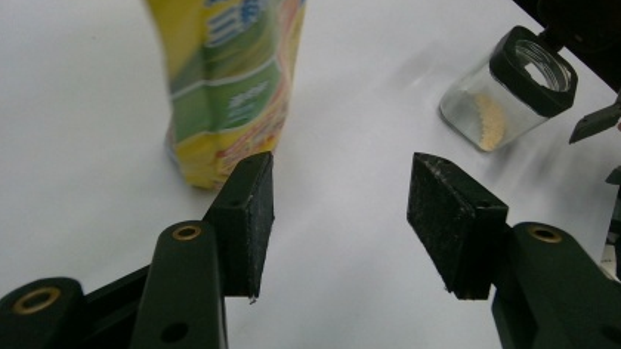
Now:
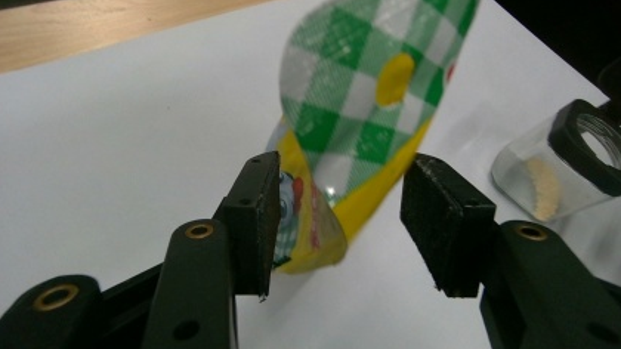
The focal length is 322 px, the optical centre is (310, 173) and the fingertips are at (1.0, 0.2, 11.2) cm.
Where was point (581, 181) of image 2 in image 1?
[522, 107]
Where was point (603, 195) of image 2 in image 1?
[541, 118]
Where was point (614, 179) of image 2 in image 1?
[551, 102]
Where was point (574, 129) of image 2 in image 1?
[514, 56]
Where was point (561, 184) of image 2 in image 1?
[505, 114]
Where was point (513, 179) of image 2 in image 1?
[461, 113]
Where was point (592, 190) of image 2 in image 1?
[531, 114]
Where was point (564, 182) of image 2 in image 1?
[507, 112]
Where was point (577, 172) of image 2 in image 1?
[519, 99]
